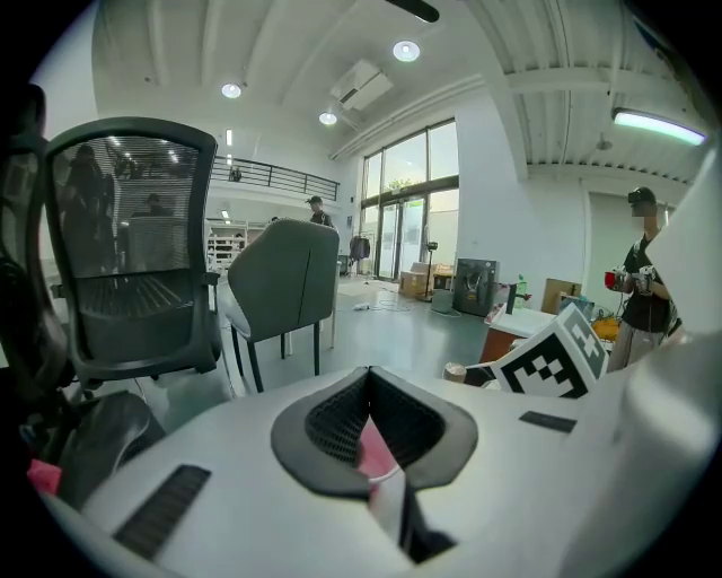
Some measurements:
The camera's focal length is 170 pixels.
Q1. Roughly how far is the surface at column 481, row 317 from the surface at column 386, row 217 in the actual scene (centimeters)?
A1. Roughly 373.1cm

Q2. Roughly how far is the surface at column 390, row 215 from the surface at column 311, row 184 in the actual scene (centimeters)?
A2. Roughly 278.7cm

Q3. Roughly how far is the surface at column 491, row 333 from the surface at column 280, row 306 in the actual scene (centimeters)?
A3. Roughly 92.2cm

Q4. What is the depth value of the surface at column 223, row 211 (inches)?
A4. Roughly 148.5in

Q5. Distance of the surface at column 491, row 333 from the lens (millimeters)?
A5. Roughly 691mm

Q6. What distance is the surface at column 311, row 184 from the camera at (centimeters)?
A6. Roughly 495.5cm

